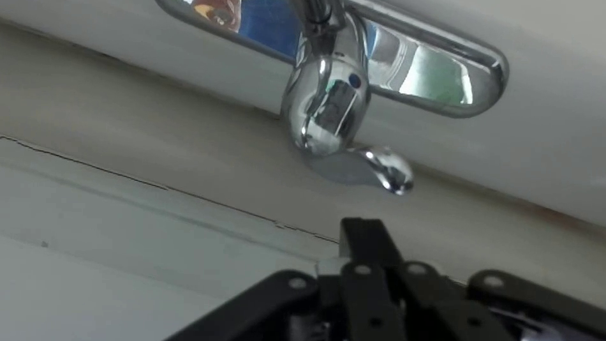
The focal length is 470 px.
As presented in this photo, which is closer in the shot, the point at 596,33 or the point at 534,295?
the point at 534,295

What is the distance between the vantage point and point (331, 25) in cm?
27.0

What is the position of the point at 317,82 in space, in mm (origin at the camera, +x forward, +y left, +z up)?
(237, -7, 44)

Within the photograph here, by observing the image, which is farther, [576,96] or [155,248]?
[576,96]

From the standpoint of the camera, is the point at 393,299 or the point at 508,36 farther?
the point at 508,36

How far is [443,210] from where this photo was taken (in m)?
0.386

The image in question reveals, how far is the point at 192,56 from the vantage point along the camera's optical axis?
0.346 meters

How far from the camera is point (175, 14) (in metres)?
0.322

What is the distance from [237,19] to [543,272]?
1.000 feet

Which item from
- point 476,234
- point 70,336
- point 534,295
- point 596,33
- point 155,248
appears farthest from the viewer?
point 476,234

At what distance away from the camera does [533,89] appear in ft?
1.138

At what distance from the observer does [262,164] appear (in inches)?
13.97

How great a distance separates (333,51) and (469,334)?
7.43 inches

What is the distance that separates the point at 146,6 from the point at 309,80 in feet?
0.517

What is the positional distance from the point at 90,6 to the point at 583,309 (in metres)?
0.340

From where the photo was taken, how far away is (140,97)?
349mm

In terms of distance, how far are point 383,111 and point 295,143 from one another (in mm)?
165

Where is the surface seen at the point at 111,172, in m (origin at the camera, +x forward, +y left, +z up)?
(0.322, 0.135, -0.002)

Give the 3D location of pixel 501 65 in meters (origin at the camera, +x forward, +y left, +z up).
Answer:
(0.335, -0.137, 0.072)

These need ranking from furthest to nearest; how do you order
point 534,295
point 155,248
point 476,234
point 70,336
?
point 476,234, point 155,248, point 70,336, point 534,295

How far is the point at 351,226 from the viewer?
6.34 inches

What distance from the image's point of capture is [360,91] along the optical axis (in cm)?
24.2

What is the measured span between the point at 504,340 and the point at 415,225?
282 millimetres
